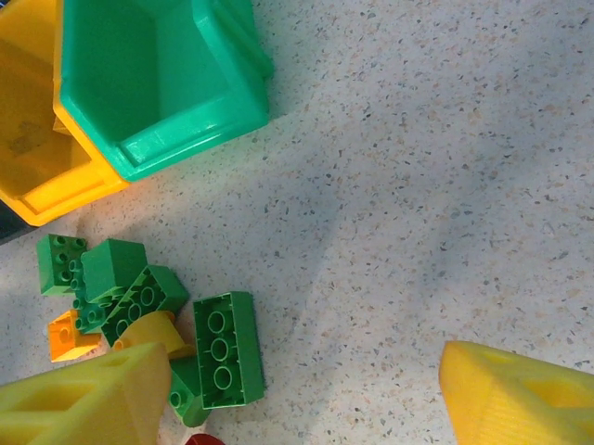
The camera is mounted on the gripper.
[request] Should a hand pushing the green brick seen at 229,361 toward the gripper rest on its right side, camera's view?
[reply] No.
[request] If the yellow bin seen at 38,183 gets towed away from the middle of the image, which side goes first, right or left?
[reply] Left.
